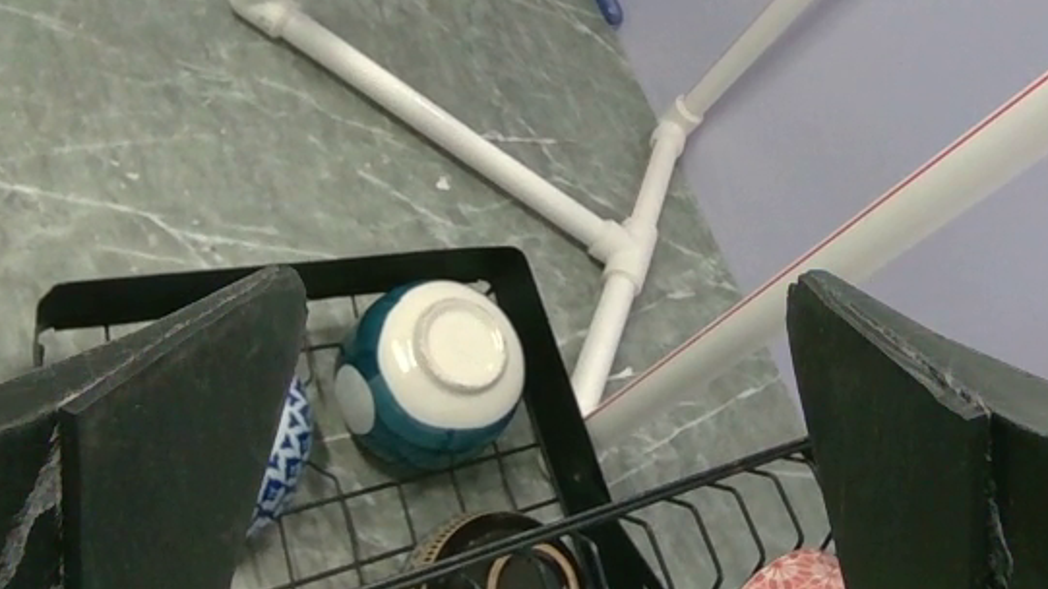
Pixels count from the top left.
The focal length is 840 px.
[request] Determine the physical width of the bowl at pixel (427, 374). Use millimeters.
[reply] approximately 104 millimeters
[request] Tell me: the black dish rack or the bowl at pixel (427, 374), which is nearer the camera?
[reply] the bowl
